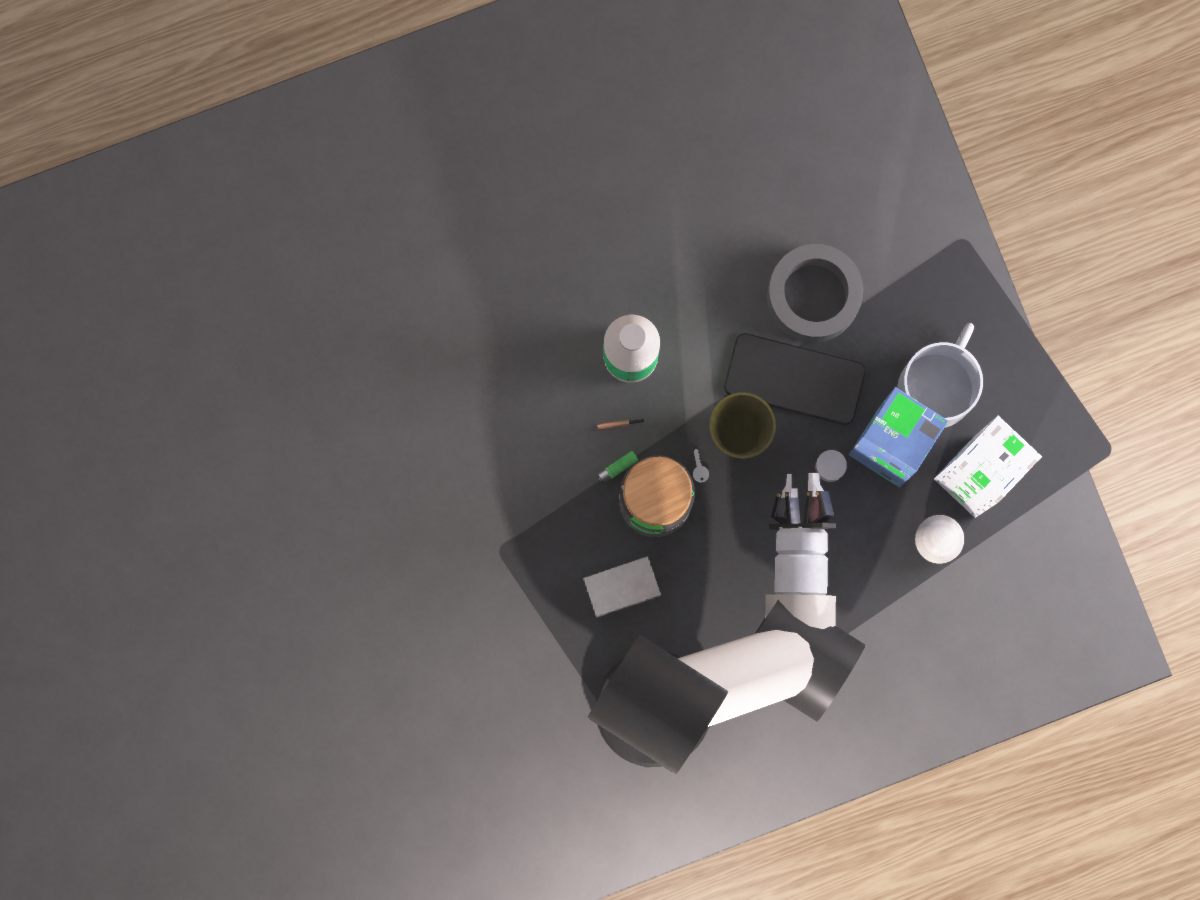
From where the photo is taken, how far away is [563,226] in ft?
11.877

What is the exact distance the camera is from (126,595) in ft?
11.718

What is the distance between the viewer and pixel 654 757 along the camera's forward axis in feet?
10.490

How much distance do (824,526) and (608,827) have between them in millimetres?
450

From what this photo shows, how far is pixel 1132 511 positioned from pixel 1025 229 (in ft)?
1.435

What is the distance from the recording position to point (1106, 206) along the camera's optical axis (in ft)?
14.421

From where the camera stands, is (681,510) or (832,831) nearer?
(681,510)

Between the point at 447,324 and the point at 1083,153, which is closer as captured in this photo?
the point at 447,324

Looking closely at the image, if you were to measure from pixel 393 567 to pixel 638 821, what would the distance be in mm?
416

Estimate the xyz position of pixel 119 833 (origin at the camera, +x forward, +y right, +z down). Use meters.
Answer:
(3.542, -0.564, 0.450)

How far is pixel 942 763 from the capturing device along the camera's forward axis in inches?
139.87

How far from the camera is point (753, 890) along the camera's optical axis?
428.9 cm

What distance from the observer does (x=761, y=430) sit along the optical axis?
11.733 ft

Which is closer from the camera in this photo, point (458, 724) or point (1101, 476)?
point (458, 724)

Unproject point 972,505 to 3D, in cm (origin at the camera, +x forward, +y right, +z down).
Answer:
(352.6, 43.5, 6.5)

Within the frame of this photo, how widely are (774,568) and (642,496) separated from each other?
8.72 inches

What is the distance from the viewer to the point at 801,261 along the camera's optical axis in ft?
11.702
